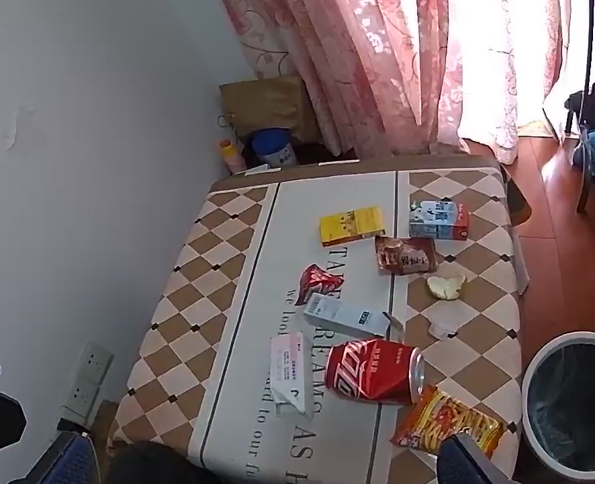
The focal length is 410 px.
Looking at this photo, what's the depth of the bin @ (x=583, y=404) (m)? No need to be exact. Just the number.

0.65

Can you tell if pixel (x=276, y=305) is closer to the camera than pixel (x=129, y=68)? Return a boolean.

true

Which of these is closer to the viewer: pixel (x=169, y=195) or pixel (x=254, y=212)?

pixel (x=254, y=212)

